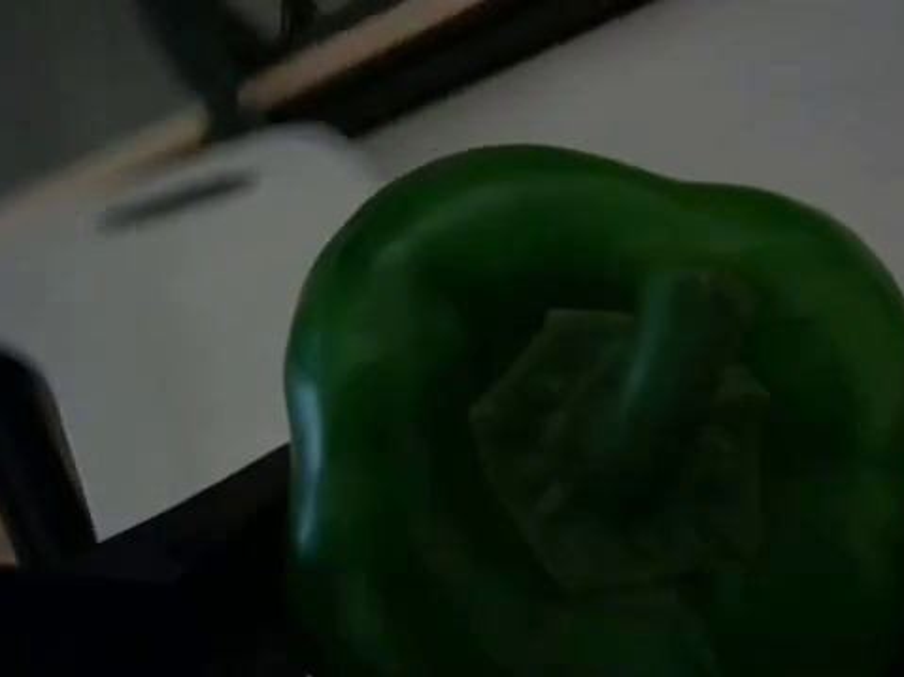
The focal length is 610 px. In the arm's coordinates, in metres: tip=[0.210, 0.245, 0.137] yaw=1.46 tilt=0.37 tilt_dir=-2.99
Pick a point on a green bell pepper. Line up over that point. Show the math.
Green bell pepper: pixel (602, 434)
Going straight down, the gripper lands at: (559, 452)
Gap right in the image ≈ 0.005 m
Gap up in the image ≈ 0.011 m
Image right, in the arm's axes = (cos(yaw), sin(yaw)) = (cos(1.46), sin(1.46)) = (0.111, 0.994)
Image up, in the arm's axes = (-sin(yaw), cos(yaw)) = (-0.994, 0.111)
Move = gap right × image right + gap up × image up = 0.005 × (0.111, 0.994) + 0.011 × (-0.994, 0.111) = (-0.010, 0.006) m
Target = tip + move = (0.210, 0.245) + (-0.010, 0.006) = (0.200, 0.251) m
Distance to move = √((-0.010)² + 0.006²) = 0.012 m
Already lined up (within 0.02 m)? 0.012 < 0.02, so yes
